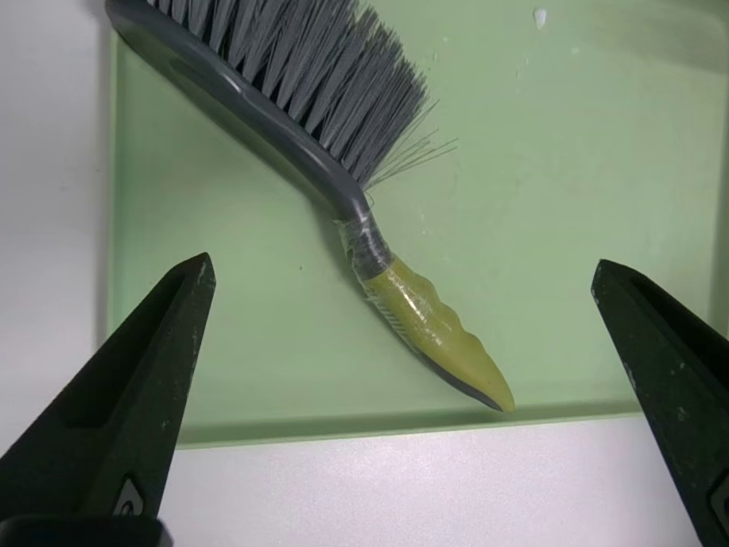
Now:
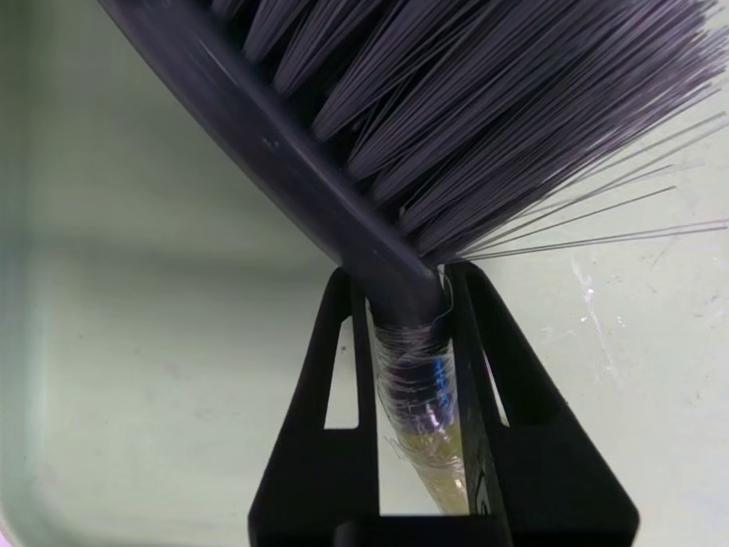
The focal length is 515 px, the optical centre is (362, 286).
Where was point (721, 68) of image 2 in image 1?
[450, 101]
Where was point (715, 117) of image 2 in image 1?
[455, 123]
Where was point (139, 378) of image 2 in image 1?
hidden
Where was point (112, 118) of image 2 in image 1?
[164, 155]
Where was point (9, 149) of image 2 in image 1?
[108, 178]
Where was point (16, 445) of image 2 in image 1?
hidden
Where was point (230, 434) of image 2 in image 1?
[243, 334]
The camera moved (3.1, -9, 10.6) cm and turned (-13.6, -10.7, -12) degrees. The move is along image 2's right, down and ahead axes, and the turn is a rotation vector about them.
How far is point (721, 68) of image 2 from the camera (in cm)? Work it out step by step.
In image 1: (450, 101)
Lens distortion: small
Corrected for the turn = (450, 101) rotated by (13.6, 10.7, 12) degrees = (631, -31)
Shift in y = -31 - 68 = -99 px
Pixels from centre = -31 - 286 = -317 px
Depth = (focal length * move down - pixels from centre * move ahead) / shift = (515 * (-9) - (-317) * 10.6) / (-99) = (-4635 - (-3360.2)) / (-99) = -1274.8 / (-99) = 12.9 cm
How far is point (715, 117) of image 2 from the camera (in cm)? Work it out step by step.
In image 1: (455, 123)
Lens distortion: small
Corrected for the turn = (455, 123) rotated by (13.6, 10.7, 12) degrees = (629, -1)
Shift in y = -1 - 117 = -118 px
Pixels from centre = -1 - 286 = -287 px
Depth = (focal length * move down - pixels from centre * move ahead) / shift = (515 * (-9) - (-287) * 10.6) / (-118) = (-4635 - (-3042.2)) / (-118) = -1592.8 / (-118) = 13.5 cm
